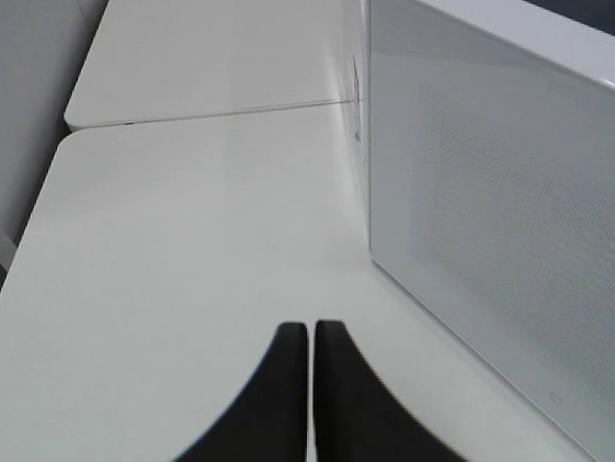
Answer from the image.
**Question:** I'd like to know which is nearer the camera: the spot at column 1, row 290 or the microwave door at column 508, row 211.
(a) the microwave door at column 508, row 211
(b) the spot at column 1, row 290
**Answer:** a

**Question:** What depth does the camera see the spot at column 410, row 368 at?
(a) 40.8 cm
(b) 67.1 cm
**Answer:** a

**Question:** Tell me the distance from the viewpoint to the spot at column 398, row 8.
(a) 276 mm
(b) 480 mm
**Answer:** a

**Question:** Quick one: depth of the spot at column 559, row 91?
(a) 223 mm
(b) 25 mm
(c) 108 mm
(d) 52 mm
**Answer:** a

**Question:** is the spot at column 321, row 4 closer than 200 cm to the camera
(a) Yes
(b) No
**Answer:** a

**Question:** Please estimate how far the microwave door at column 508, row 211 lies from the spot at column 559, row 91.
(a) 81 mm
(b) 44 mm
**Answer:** a

